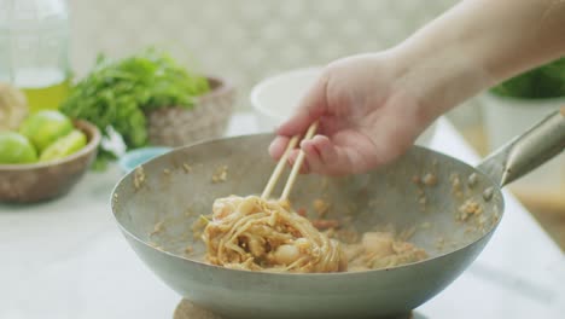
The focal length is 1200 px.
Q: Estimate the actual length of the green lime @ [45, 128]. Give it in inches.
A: 2.5 inches
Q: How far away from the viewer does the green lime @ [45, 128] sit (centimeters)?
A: 144.9 centimeters
